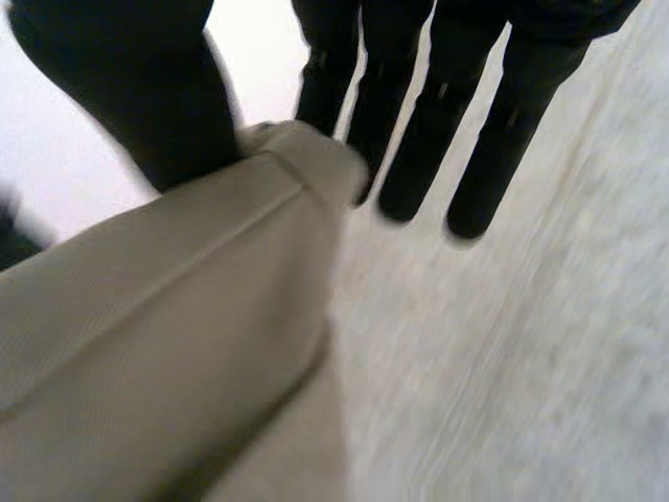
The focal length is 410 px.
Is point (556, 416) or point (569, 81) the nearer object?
point (556, 416)

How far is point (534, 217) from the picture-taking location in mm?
635

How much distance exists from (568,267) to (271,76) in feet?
2.338

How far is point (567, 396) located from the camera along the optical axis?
541 mm

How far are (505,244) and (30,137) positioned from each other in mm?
837

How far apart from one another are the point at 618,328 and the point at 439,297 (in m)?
0.240

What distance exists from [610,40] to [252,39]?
2.240 ft

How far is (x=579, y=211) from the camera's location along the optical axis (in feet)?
1.999

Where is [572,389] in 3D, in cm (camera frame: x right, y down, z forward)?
(32.0, 18.8, 54.1)

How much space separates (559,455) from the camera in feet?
1.716

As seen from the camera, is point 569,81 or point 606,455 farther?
point 569,81

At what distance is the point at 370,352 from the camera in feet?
2.226

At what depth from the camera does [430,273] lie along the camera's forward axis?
0.678m

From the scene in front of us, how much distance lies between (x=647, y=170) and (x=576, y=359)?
0.292m

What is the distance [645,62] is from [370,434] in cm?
72.2

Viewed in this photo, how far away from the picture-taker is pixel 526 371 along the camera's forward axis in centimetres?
57.1

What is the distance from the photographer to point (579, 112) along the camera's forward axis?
0.658 metres

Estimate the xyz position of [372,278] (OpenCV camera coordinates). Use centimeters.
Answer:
(7.3, 5.4, 72.1)

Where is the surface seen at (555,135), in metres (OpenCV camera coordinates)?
(0.364, -0.182, 0.663)

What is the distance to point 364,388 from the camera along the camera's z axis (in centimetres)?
66.4
